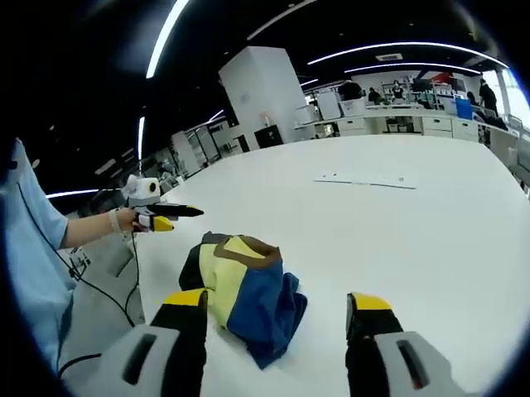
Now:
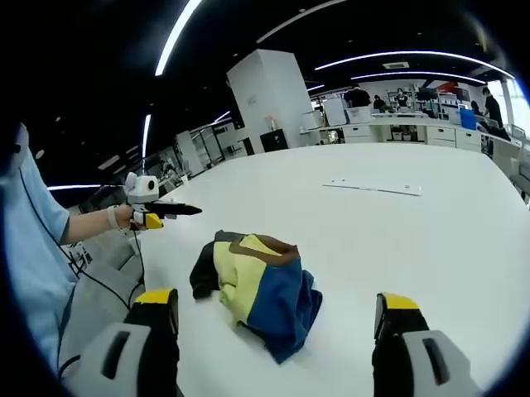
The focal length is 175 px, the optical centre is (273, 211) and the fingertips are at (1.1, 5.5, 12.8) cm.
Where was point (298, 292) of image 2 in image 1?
[277, 296]
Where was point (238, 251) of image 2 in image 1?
[220, 255]
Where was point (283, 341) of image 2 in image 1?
[263, 347]
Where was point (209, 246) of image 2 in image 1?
[196, 249]
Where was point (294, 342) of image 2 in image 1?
[273, 349]
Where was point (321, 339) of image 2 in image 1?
[305, 343]
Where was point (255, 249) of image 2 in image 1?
[237, 252]
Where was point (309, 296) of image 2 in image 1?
[292, 300]
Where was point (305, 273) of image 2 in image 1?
[289, 275]
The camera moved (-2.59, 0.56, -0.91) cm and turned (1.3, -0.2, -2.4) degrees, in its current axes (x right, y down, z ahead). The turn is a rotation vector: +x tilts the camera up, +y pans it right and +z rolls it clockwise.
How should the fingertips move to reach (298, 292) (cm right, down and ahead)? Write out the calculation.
Match in image 1: (277, 296)
Lens distortion: small
Without the rotation = (277, 296) rotated by (-1.3, 0.2, 2.4) degrees = (274, 301)
Disparity in x = 274 - 298 = -24 px
Pixels from centre = 274 - 273 = 1 px
Depth = (focal length * move right - pixels from centre * move ahead) / disparity = (175 * (-2.59) - 1 * (-0.91)) / (-24) = (-453.25 - (-0.91)) / (-24) = -452.34 / (-24) = 18.8 cm
Right of the camera: about 2.8 cm
Down from the camera: about 9.4 cm
Offset = (right, down, depth) - fingertips = (2.8, 9.4, 18.8) - (1.1, 5.5, 12.8) = (1.7, 3.9, 6.0) cm
If I closed now, would that point be between the fingertips? no
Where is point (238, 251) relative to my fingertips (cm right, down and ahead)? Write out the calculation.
Match in image 1: (220, 255)
Lens distortion: too large to triangulate
Estimated depth: about 25.0 cm
Right of the camera: about -5.3 cm
Down from the camera: about 5.9 cm
Offset = (right, down, depth) - fingertips = (-5.3, 5.9, 25.0) - (1.1, 5.5, 12.8) = (-6.4, 0.4, 12.2) cm
If I closed now, would that point be between the fingertips? no
